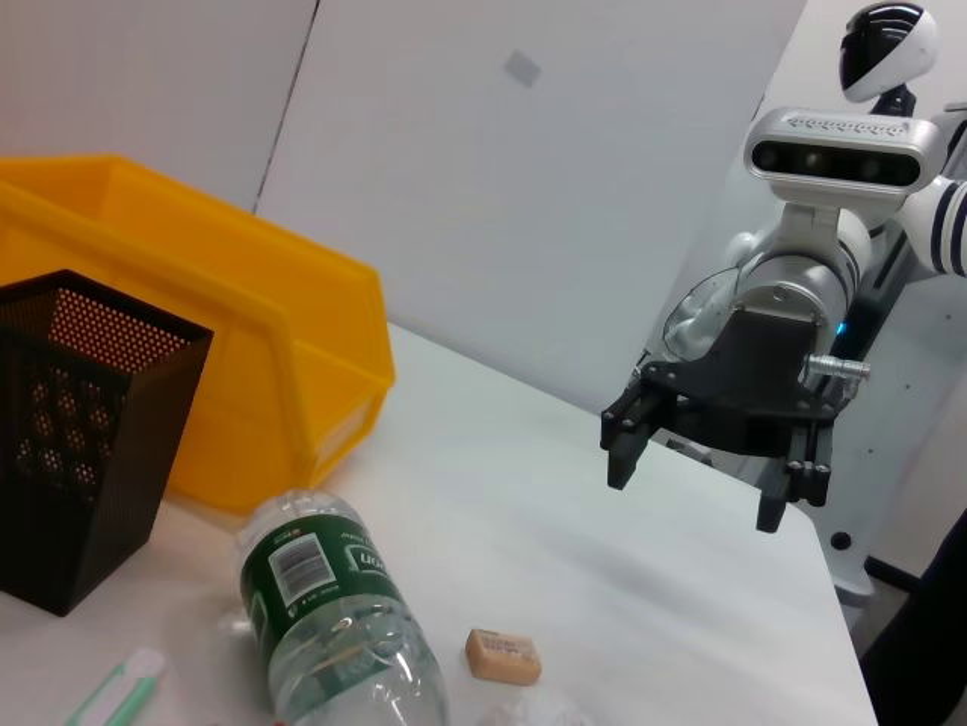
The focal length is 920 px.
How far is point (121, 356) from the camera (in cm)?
40.8
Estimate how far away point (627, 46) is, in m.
0.808
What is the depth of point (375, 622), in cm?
34.3
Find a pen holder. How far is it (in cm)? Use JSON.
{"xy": [98, 366], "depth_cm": 33.6}
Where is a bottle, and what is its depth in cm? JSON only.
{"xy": [343, 649], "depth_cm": 33.3}
